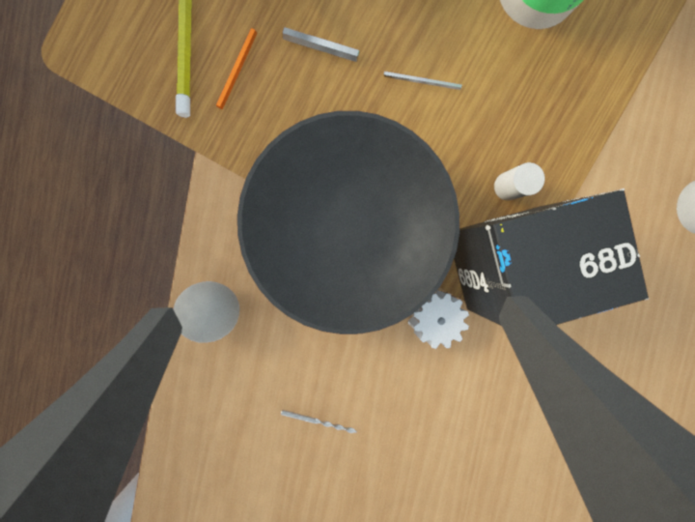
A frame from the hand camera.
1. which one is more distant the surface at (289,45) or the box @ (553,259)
The surface at (289,45).
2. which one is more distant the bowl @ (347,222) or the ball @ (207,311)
The bowl.
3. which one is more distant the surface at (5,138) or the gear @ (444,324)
The surface at (5,138).
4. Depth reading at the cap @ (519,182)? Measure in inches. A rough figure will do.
8 inches.
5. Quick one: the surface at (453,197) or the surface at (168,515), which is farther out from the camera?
The surface at (168,515).
